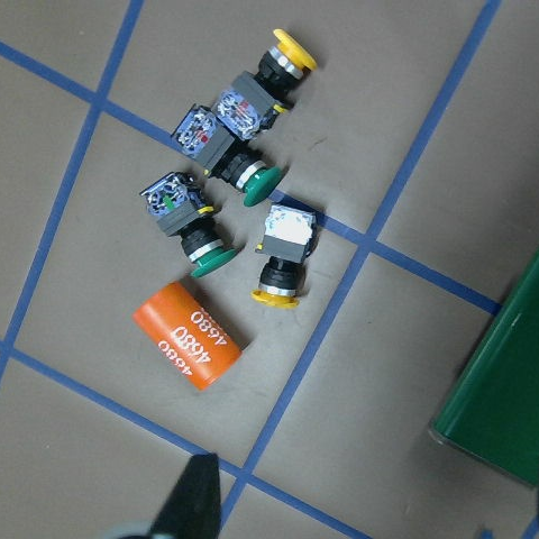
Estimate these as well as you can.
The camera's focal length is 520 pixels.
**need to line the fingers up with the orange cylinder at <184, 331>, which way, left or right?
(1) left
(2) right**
(1) left

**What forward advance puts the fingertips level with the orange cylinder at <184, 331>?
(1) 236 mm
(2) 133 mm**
(1) 236 mm

